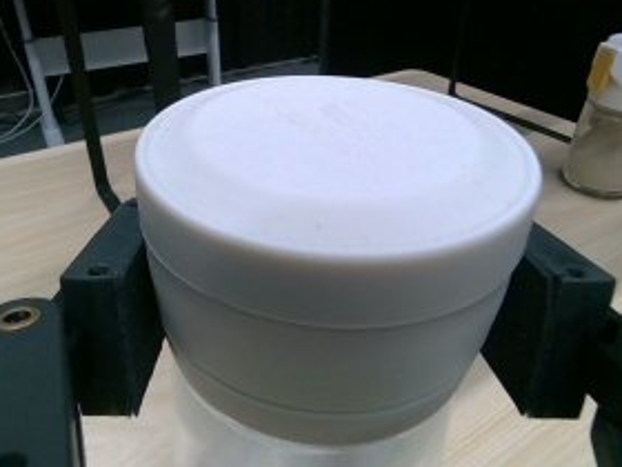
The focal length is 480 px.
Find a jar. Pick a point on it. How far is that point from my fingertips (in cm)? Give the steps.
Where the fingertips would meet: pixel (310, 233), depth ≈ 11.4 cm
Jar: pixel (336, 256), depth ≈ 5.6 cm
Ahead = object depth - fingertip depth = 5.6 - 11.4 = -5.8 cm
Right of the fingertips ≈ -0.2 cm
Down from the fingertips ≈ -0.1 cm
Distance = √(ahead² + right² + down²) = √((-5.8)² + (-0.2)² + (-0.1)²) = 5.8 cm
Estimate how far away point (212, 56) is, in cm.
196.6
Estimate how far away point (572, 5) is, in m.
0.55
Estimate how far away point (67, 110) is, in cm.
208.9
